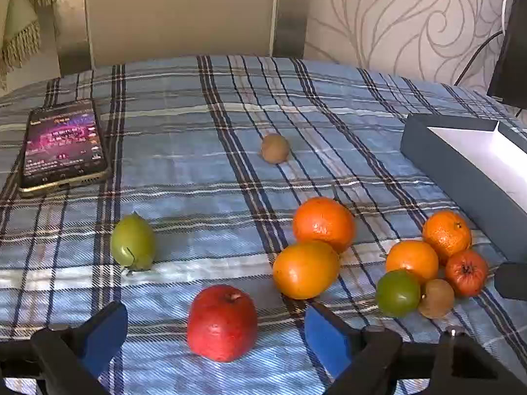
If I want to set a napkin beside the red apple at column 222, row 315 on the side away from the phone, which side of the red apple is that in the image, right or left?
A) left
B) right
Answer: B)
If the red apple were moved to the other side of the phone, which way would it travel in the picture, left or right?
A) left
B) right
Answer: A)
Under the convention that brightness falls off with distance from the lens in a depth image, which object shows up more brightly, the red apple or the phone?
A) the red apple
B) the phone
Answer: A)
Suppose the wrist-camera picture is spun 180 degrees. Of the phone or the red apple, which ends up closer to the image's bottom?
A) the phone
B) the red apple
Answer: A)
